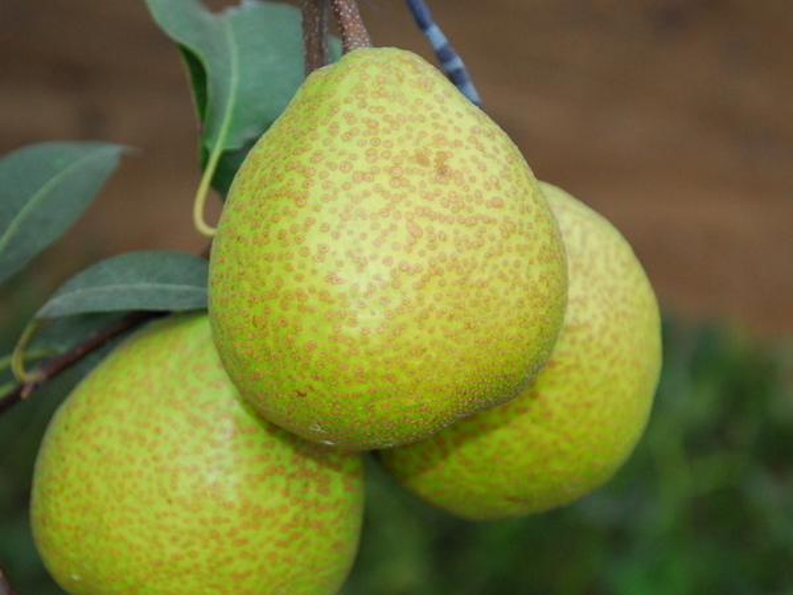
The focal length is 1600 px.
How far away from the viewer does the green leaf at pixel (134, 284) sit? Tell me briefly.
Approximately 0.376 m.
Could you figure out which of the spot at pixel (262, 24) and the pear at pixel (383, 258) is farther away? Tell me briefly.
The spot at pixel (262, 24).
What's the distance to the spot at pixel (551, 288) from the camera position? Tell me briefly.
About 0.324 m.
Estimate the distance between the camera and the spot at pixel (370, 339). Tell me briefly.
Maybe 0.309 m.
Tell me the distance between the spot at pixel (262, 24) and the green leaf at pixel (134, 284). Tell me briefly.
I get 0.086 m.
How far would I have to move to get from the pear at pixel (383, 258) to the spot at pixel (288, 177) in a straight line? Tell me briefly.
approx 0.026 m
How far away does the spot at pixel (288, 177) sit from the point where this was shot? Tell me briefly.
Somewhere near 0.316 m.
